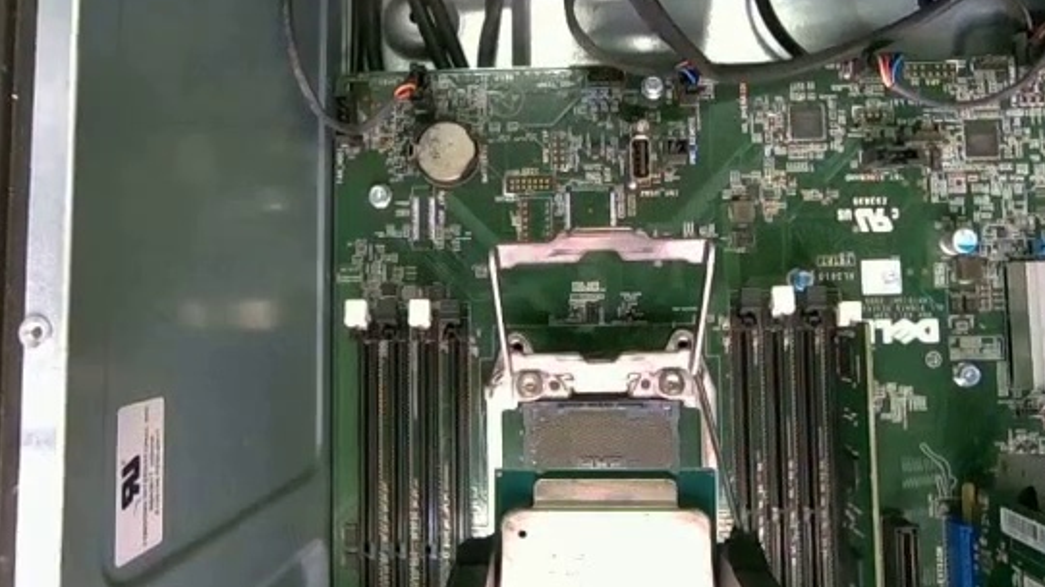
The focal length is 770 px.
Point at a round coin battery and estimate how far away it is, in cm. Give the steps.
Position in the image: (443, 153)
Opposite edges: (423, 130), (469, 177)
Size in pixels = √((469 − 423)² + (177 − 130)²) = 66 px
Actual size ≈ 2.2 cm
Depth = focal length × actual size / size in pixels = 770 × 2.2 / 66 = 25.7 cm
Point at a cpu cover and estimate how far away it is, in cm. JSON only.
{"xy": [592, 242], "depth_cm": 25.1}
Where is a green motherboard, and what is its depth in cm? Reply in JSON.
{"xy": [568, 161], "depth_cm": 26.2}
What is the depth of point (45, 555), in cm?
11.1
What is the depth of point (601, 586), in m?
0.149
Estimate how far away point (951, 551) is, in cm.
24.5
